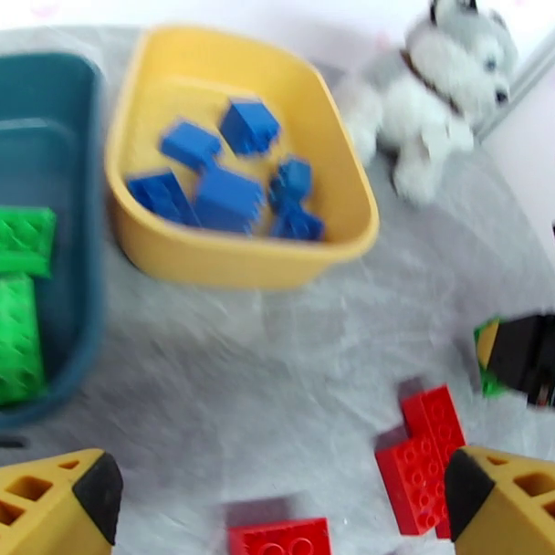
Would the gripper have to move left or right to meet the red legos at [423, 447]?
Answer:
right
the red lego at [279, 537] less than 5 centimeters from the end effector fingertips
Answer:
no
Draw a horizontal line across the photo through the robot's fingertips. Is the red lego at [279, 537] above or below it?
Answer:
below
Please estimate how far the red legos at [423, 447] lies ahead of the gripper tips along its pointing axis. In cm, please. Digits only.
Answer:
9
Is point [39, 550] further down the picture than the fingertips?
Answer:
yes
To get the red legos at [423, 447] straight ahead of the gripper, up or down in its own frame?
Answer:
down
